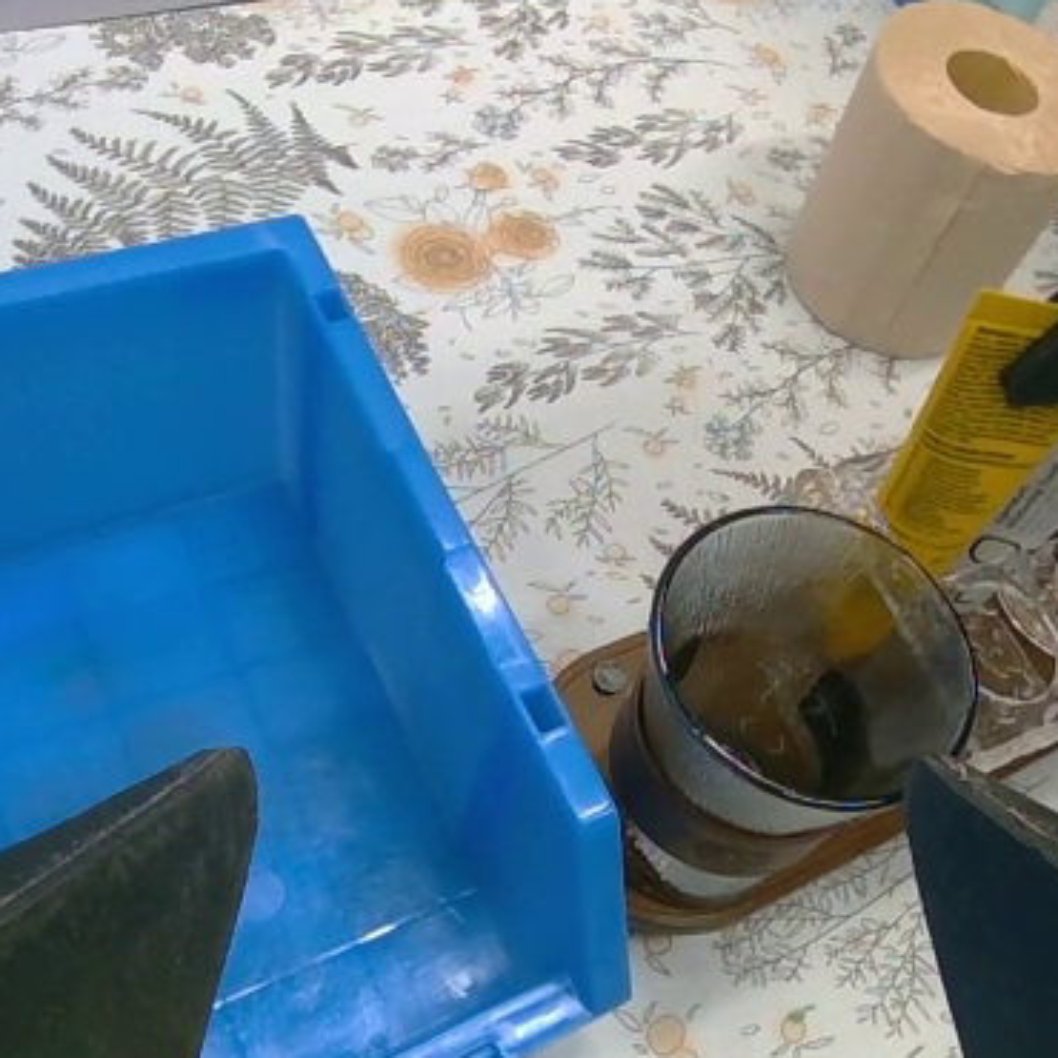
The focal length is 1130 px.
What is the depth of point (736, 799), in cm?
26.0
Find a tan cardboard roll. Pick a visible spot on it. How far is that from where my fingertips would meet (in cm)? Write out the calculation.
Where the fingertips would meet: at (582, 781), depth ≈ 14.9 cm
Tan cardboard roll: at (973, 121), depth ≈ 43.5 cm
Forward = object depth − fingertip depth = 43.5 − 14.9 = 28.6 cm
Right of the fingertips ≈ 15.0 cm
Down from the fingertips ≈ -22.3 cm
Distance = √(forward² + right² + down²) = √(28.6² + 15.0² + (-22.3)²) = 39.2 cm
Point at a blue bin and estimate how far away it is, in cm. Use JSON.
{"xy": [110, 518], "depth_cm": 38.4}
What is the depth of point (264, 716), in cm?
37.1
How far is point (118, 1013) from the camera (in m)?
0.108
